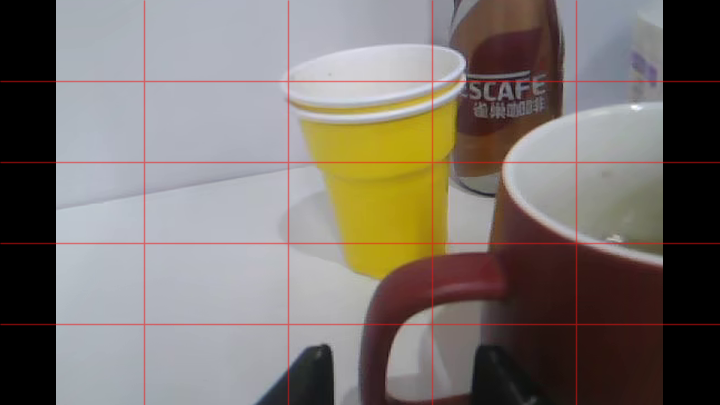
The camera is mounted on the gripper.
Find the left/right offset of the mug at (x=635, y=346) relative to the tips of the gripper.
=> 3.8 cm to the right
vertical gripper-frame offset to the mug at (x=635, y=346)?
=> 2.6 cm up
